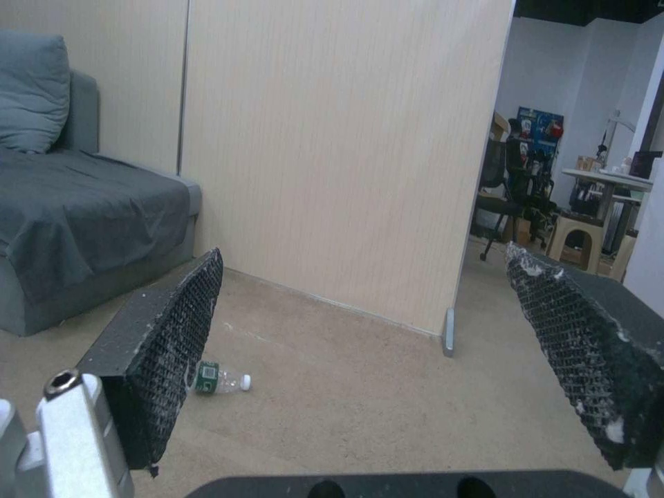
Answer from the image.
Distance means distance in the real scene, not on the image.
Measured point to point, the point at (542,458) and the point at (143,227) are 1.30 m apart.
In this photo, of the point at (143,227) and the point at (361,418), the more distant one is the point at (143,227).
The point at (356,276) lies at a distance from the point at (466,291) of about 0.92 m.
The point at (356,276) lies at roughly 1.37 m from the camera.
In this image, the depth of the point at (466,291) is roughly 1.97 m.
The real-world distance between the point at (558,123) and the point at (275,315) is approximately 5.44 m.
